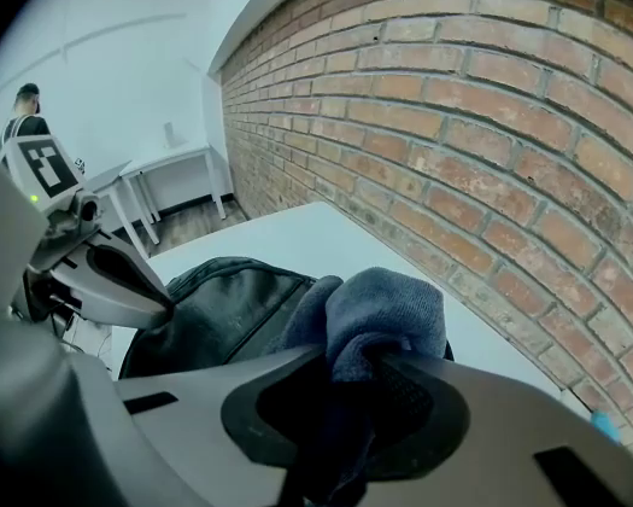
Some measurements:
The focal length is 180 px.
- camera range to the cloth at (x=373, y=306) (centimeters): 9.0
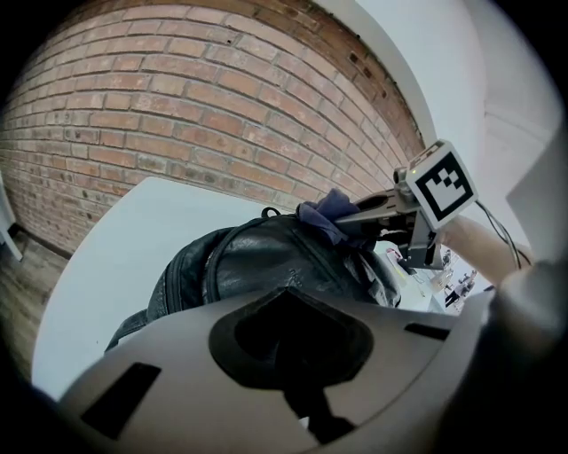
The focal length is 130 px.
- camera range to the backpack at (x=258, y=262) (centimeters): 14.2
